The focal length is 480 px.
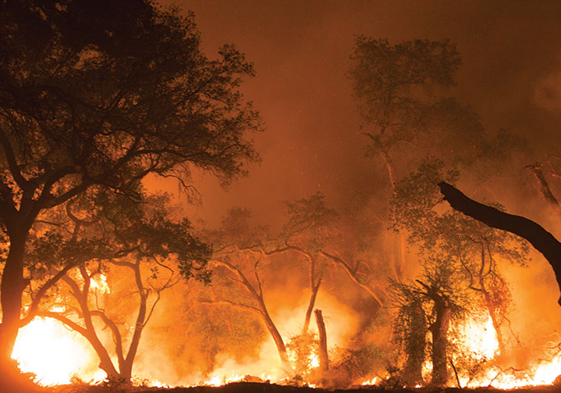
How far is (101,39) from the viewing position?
11653 millimetres

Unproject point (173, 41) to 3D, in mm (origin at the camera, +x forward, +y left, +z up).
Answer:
(13393, 2964, 4253)

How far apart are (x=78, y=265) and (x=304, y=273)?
30.6 m

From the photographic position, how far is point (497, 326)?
22.1 meters

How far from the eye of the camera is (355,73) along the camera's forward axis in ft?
92.9

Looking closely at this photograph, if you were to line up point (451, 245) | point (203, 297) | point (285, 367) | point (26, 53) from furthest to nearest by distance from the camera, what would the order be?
point (203, 297)
point (285, 367)
point (451, 245)
point (26, 53)

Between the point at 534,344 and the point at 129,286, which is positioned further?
the point at 129,286

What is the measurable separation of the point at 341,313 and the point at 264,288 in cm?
734

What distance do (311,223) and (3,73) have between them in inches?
921

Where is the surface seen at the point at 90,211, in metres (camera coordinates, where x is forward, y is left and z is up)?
(16.52, 6.65, -0.53)

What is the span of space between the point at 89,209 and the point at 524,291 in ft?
93.1

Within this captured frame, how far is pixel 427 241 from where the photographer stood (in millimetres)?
24348

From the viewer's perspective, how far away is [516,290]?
106ft

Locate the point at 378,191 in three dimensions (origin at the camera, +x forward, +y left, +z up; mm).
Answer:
(36964, -7527, 317)

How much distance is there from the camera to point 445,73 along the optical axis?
27.8 metres

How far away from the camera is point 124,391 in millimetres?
10810

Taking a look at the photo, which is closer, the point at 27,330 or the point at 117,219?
the point at 117,219

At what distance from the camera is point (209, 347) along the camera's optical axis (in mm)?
34633

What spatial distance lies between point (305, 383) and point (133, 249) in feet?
49.1

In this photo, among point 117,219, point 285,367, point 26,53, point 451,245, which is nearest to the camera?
point 26,53

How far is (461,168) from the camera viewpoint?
28669 millimetres

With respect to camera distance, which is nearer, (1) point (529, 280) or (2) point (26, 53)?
(2) point (26, 53)

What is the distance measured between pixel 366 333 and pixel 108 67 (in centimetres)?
2590
